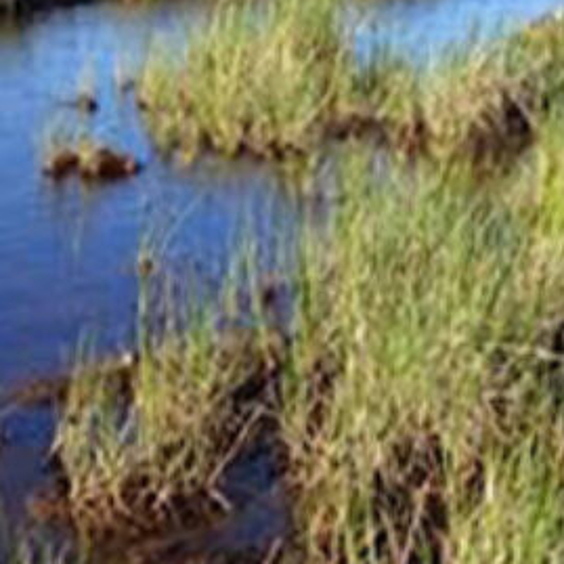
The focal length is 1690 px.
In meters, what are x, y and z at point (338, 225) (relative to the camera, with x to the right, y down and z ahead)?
(0.32, -0.32, 9.61)

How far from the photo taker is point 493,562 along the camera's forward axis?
589cm

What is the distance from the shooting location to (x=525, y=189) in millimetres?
10803

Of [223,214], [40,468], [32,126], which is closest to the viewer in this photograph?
[40,468]

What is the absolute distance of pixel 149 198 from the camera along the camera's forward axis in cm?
1338

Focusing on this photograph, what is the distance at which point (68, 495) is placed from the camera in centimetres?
766

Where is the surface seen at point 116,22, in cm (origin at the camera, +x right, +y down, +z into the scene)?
(-214, -337, 2223)

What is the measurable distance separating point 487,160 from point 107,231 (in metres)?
3.35

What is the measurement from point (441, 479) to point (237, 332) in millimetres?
2235

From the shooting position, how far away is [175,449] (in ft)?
25.6

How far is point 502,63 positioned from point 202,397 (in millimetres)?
7622

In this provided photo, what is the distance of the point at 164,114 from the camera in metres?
15.4

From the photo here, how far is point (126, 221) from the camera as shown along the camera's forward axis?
42.3 feet

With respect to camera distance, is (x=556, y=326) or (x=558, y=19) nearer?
(x=556, y=326)

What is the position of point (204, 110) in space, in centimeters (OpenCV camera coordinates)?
(-68, -151, 1500)

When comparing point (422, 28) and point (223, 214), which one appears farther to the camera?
point (422, 28)

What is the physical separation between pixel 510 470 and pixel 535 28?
11.2m

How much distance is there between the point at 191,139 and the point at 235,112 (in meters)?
0.46

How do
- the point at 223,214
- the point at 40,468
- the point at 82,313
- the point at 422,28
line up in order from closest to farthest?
the point at 40,468, the point at 82,313, the point at 223,214, the point at 422,28

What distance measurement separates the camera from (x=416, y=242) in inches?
340

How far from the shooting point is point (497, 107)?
14.6 meters

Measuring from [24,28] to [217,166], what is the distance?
7998 millimetres

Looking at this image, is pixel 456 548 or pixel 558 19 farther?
pixel 558 19
